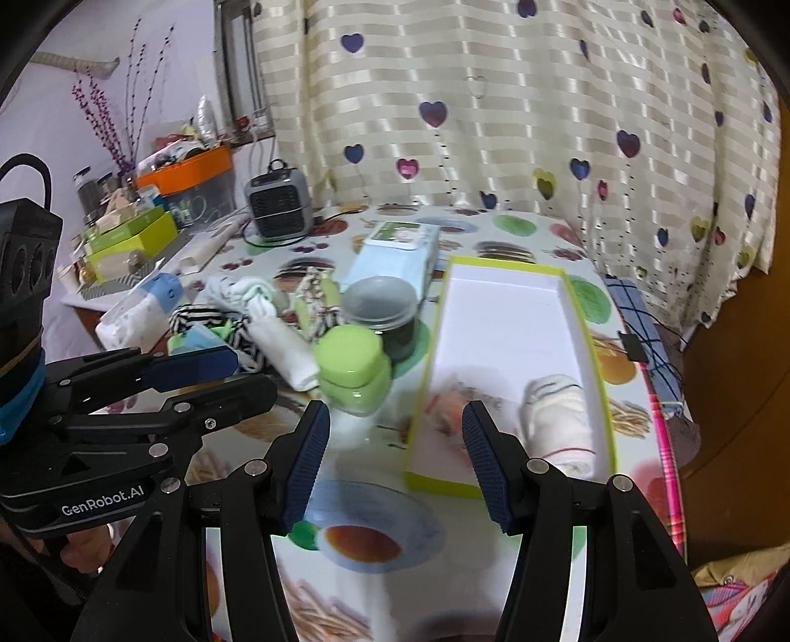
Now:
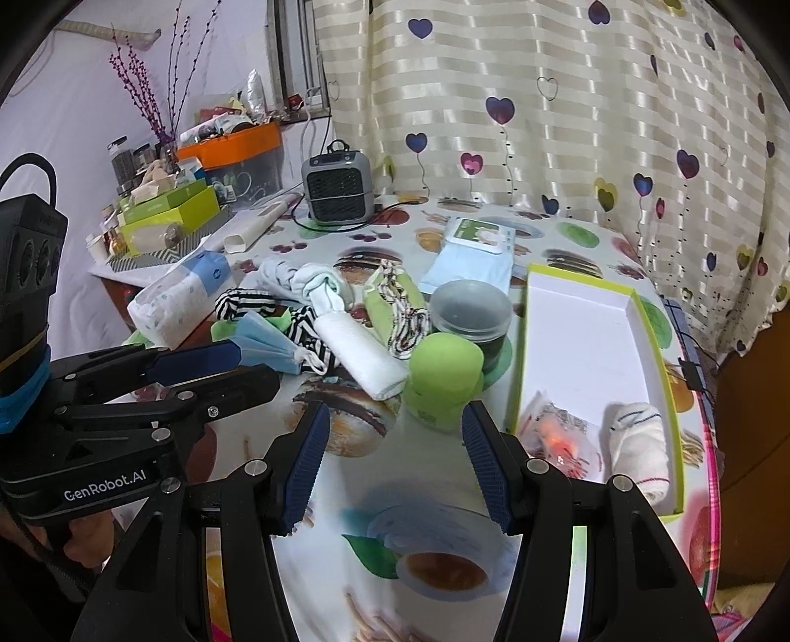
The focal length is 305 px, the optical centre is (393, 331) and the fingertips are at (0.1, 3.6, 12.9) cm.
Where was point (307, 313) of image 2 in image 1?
[244, 321]
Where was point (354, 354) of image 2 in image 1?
[281, 353]
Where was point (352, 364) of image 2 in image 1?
[279, 362]
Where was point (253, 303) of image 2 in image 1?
[200, 316]
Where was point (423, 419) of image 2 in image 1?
[336, 404]
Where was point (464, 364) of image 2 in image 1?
[360, 350]
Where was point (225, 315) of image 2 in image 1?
[178, 329]
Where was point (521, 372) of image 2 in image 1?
[434, 357]
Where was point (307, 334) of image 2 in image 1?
[244, 339]
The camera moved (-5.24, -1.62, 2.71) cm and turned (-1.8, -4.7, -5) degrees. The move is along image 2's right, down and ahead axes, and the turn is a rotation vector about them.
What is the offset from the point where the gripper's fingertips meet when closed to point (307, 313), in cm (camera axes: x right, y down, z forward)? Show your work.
In image 1: (244, 321)
Lens distortion: too large to triangulate
Depth ≈ 29.6 cm
Right of the camera ≈ -8.6 cm
Down from the camera ≈ -1.8 cm
Offset = (right, down, depth) - fingertips = (-8.6, -1.8, 29.6) - (0.1, 3.6, 12.9) = (-8.7, -5.4, 16.7) cm
Would the fingertips close on that exact spot? no
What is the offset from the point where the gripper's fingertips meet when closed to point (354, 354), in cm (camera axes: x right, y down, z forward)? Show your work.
In image 1: (281, 353)
Lens distortion: too large to triangulate
Depth ≈ 25.5 cm
Right of the camera = (x - centre x) * depth / focal length = (354 - 393) * 25.5 / 305 = -3.3 cm
Down from the camera = (y - centre y) * depth / focal length = (354 - 331) * 25.5 / 305 = 1.9 cm
Offset = (right, down, depth) - fingertips = (-3.3, 1.9, 25.5) - (0.1, 3.6, 12.9) = (-3.4, -1.7, 12.6) cm
Would the fingertips close on that exact spot? no
